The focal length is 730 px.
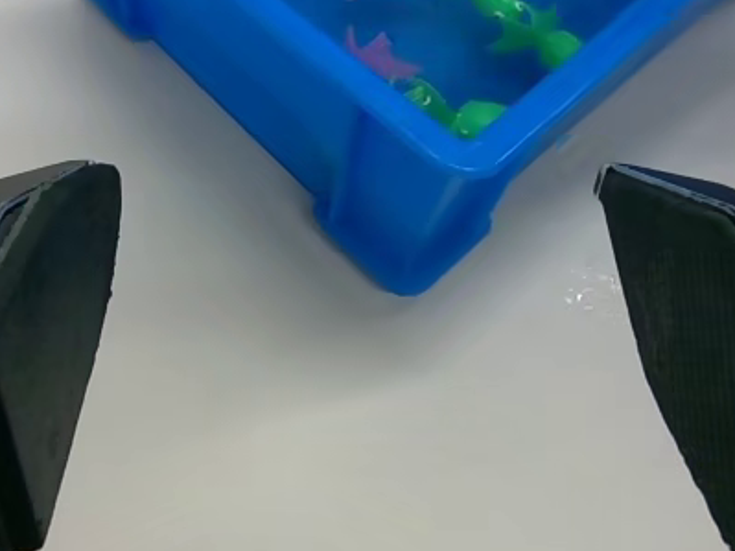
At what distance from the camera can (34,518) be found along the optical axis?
6.8 cm

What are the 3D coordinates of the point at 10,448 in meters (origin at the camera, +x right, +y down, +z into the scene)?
(-0.031, 0.015, 0.063)

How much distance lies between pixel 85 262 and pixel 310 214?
0.172m

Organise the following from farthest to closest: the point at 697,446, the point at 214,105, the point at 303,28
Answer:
the point at 214,105 → the point at 303,28 → the point at 697,446

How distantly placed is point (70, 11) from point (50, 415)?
0.256m

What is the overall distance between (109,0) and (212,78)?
2.34 inches

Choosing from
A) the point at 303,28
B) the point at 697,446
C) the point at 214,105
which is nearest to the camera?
the point at 697,446

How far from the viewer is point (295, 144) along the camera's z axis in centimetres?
23.1

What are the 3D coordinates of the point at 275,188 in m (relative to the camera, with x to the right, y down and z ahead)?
(-0.033, -0.031, 0.255)

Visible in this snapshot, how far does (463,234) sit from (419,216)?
0.113 feet

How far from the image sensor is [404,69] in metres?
0.263

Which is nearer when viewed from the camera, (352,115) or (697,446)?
(697,446)

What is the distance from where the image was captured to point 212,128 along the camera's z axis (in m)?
0.262

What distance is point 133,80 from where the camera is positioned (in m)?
0.268

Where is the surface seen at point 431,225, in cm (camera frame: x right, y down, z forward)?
(1.8, -1.4, 20.4)

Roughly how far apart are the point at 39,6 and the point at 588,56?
0.713 ft

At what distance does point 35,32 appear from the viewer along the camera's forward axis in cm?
27.4

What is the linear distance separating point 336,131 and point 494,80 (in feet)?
0.287

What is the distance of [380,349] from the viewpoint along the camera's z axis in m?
0.244

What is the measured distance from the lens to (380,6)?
273mm

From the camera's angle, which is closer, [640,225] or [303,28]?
[640,225]

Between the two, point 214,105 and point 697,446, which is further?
point 214,105

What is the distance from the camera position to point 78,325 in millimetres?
80
